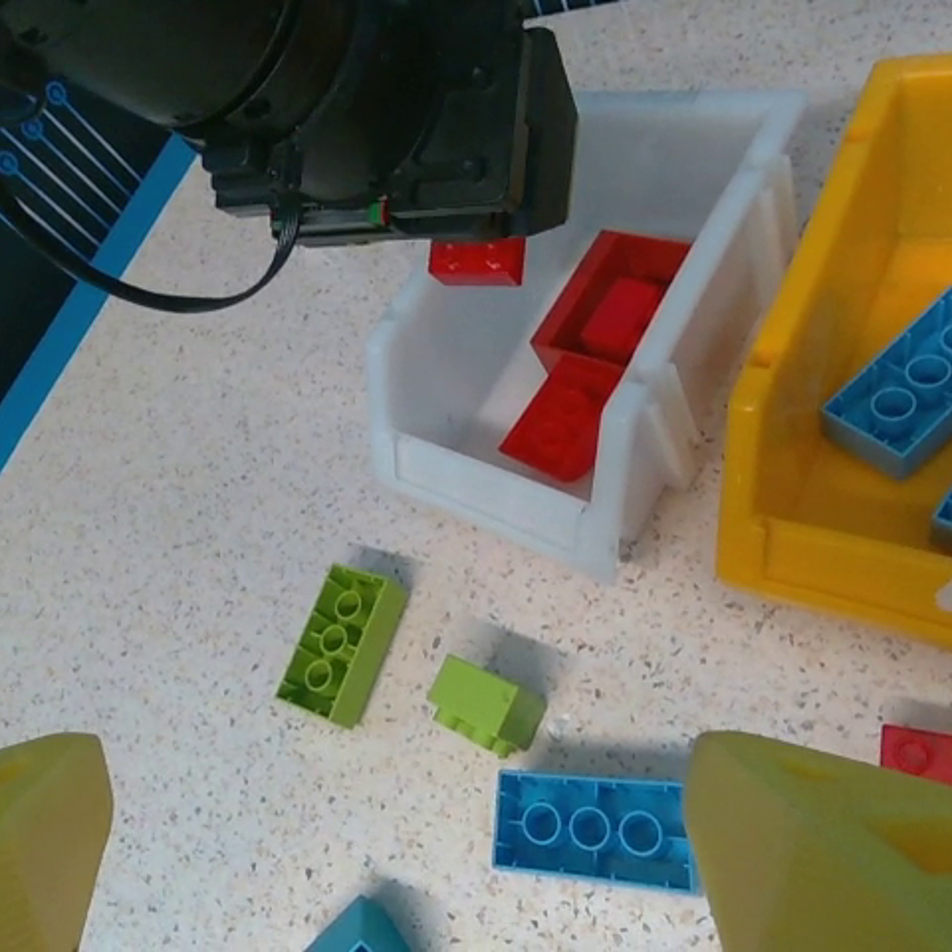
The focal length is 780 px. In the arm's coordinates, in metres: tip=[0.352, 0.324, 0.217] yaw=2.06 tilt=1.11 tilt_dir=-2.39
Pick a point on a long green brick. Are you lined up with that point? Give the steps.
Long green brick: at (340, 641)
Going straight down, the gripper lands at: (682, 900)
Gap right in the image ≈ -0.125 m
Gap up in the image ≈ 0.107 m
Image right, in the arm's axes = (cos(yaw), sin(yaw)) = (cos(2.06), sin(2.06)) = (-0.470, 0.883)
Image up, in the arm's axes = (-sin(yaw), cos(yaw)) = (-0.883, -0.470)
Move = gap right × image right + gap up × image up = -0.125 × (-0.470, 0.883) + 0.107 × (-0.883, -0.470) = (-0.036, -0.161) m
Target = tip + move = (0.352, 0.324) + (-0.036, -0.161) = (0.316, 0.163) m
Length of the move = √((-0.036)² + (-0.161)²) = 0.165 m
Lined up (within 0.02 m)? 0.165 ≥ 0.02, so no
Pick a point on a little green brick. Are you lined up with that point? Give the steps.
Little green brick: at (486, 701)
Going straight down, the gripper lands at: (682, 900)
Gap right in the image ≈ -0.052 m
Gap up in the image ≈ 0.065 m
Image right, in the arm's axes = (cos(yaw), sin(yaw)) = (cos(2.06), sin(2.06)) = (-0.470, 0.883)
Image up, in the arm's axes = (-sin(yaw), cos(yaw)) = (-0.883, -0.470)
Move = gap right × image right + gap up × image up = -0.052 × (-0.470, 0.883) + 0.065 × (-0.883, -0.470) = (-0.033, -0.076) m
Target = tip + move = (0.352, 0.324) + (-0.033, -0.076) = (0.319, 0.248) m
Length of the move = √((-0.033)² + (-0.076)²) = 0.083 m
Lined up (within 0.02 m)? 0.083 ≥ 0.02, so no
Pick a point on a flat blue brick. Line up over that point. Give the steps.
Flat blue brick: at (590, 828)
Going straight down, the gripper lands at: (682, 900)
Gap right in the image ≈ -0.026 m
Gap up in the image ≈ 0.023 m
Image right, in the arm's axes = (cos(yaw), sin(yaw)) = (cos(2.06), sin(2.06)) = (-0.470, 0.883)
Image up, in the arm's axes = (-sin(yaw), cos(yaw)) = (-0.883, -0.470)
Move = gap right × image right + gap up × image up = -0.026 × (-0.470, 0.883) + 0.023 × (-0.883, -0.470) = (-0.008, -0.034) m
Target = tip + move = (0.352, 0.324) + (-0.008, -0.034) = (0.344, 0.290) m
Length of the move = √((-0.008)² + (-0.034)²) = 0.035 m
Lined up to begin with (within 0.02 m)? 0.035 ≥ 0.02, so no
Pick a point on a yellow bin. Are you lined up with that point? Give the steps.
Yellow bin: at (818, 534)
Going straight down, the gripper lands at: (682, 900)
Gap right in the image ≈ 0.064 m
Gap up in the image ≈ 0.094 m
Image right, in the arm's axes = (cos(yaw), sin(yaw)) = (cos(2.06), sin(2.06)) = (-0.470, 0.883)
Image up, in the arm's axes = (-sin(yaw), cos(yaw)) = (-0.883, -0.470)
Move = gap right × image right + gap up × image up = 0.064 × (-0.470, 0.883) + 0.094 × (-0.883, -0.470) = (-0.113, 0.012) m
Target = tip + move = (0.352, 0.324) + (-0.113, 0.012) = (0.239, 0.336) m
Length of the move = √((-0.113)² + 0.012²) = 0.114 m
Lined up (within 0.02 m)? 0.114 ≥ 0.02, so no
